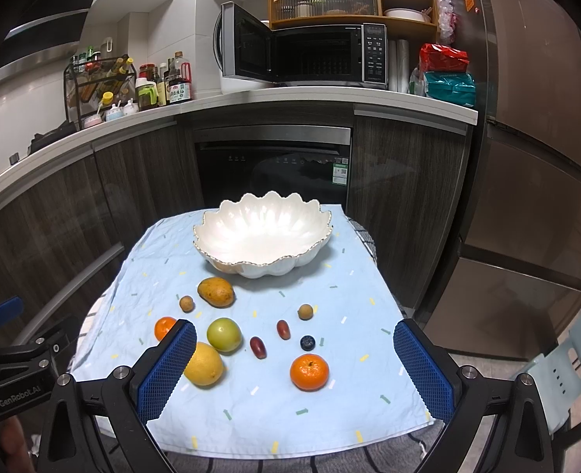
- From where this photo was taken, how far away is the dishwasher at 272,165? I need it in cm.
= 76.1
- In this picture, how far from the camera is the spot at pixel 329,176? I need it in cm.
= 70.4
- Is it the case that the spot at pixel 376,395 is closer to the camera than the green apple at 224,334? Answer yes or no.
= yes
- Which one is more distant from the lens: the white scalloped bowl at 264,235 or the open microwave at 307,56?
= open microwave
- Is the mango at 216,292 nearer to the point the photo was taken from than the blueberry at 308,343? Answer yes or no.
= no
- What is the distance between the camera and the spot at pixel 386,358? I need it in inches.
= 11.0
